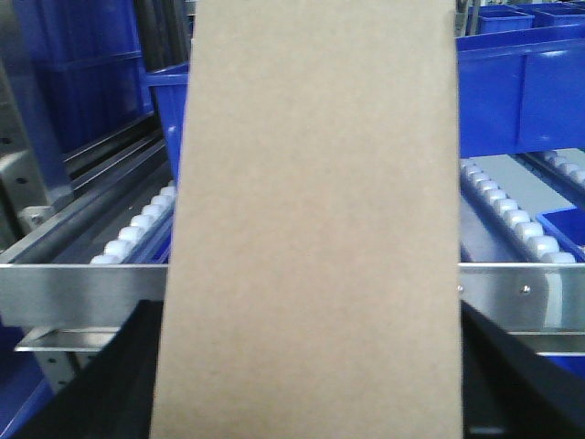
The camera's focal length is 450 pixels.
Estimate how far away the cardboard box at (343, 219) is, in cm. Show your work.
Physical span ~ 5.1 cm
Endpoints: (175, 219), (458, 219)
Apparent span = 458 - 175 = 283 px
Depth = focal length * physical span / apparent span = 450 * 5.1 / 283 = 8.1 cm
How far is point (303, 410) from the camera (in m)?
0.079
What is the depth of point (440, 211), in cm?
8.0
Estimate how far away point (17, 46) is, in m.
0.464
